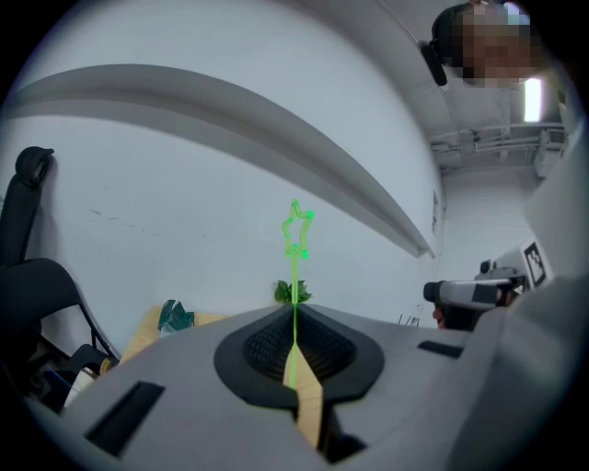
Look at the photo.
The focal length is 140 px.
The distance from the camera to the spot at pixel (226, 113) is 409 mm.
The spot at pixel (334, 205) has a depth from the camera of 706 mm.
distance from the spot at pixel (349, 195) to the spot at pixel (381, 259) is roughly 619 mm
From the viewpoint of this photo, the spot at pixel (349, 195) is 754 mm away.
